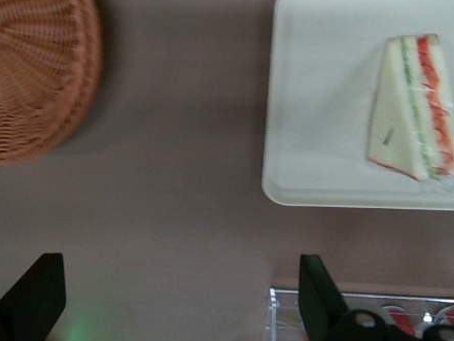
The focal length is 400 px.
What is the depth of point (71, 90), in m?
0.405
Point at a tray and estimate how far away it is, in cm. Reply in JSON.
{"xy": [325, 84], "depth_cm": 42.9}
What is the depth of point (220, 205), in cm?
50.8
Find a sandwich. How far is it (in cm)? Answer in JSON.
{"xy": [418, 110], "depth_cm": 37.0}
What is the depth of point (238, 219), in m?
0.517
